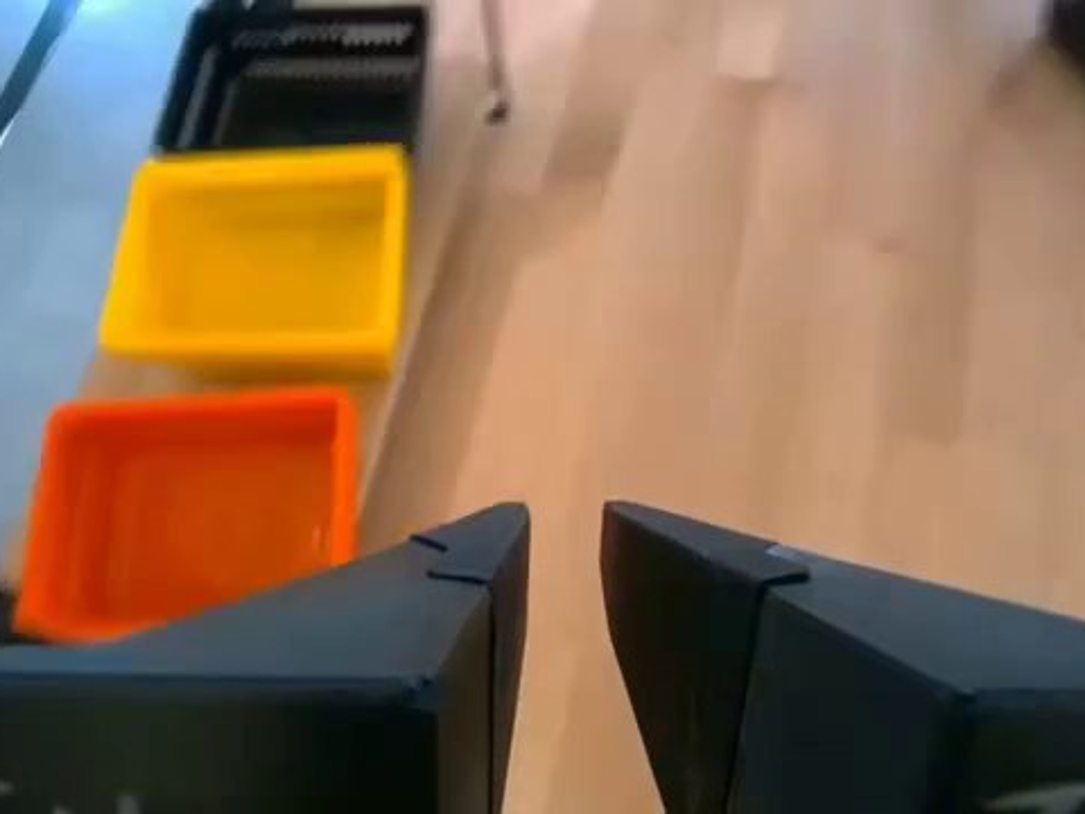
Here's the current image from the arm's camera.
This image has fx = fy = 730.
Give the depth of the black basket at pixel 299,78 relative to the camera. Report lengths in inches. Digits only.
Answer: 19.7
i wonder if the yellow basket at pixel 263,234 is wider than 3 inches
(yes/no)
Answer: Yes.
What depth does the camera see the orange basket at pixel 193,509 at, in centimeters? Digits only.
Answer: 40.0
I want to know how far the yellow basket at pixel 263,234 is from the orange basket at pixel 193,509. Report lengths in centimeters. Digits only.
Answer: 17.1
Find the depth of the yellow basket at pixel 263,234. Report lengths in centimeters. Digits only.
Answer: 44.8
